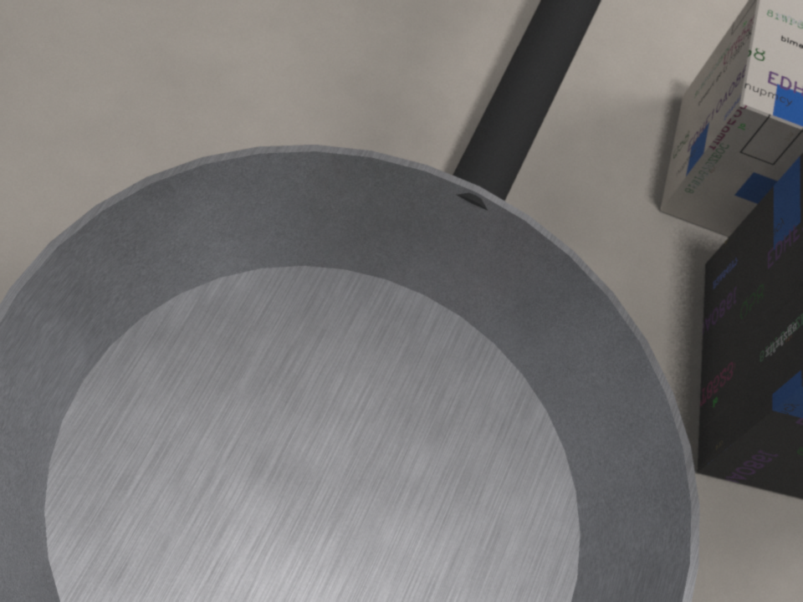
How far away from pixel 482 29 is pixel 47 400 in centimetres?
26.0

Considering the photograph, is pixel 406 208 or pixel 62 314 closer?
pixel 62 314

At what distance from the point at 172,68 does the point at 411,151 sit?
102 millimetres

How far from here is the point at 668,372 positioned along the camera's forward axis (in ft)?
1.636

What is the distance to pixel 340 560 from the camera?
1.402 ft

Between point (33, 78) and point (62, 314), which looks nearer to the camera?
point (62, 314)

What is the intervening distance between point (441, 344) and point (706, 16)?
23.4 centimetres

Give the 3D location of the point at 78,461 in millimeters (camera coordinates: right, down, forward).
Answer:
(-108, 54, 423)

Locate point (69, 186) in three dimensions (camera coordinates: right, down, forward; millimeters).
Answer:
(-125, -43, 476)

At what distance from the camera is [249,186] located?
0.453 meters

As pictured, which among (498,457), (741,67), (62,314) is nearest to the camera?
(62,314)

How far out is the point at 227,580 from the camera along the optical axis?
41.5cm

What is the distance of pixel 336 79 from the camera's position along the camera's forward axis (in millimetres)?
530

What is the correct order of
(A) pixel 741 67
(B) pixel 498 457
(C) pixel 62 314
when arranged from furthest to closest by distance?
1. (A) pixel 741 67
2. (B) pixel 498 457
3. (C) pixel 62 314

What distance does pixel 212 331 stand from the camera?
1.499 feet

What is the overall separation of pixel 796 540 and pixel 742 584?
0.102ft

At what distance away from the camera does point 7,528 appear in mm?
387

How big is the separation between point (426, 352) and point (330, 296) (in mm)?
42

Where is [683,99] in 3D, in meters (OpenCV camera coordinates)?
(0.126, -0.090, 0.565)

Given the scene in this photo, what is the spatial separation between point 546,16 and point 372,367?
154mm

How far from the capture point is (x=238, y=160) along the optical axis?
446 mm

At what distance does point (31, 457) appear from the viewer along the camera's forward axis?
41.0cm
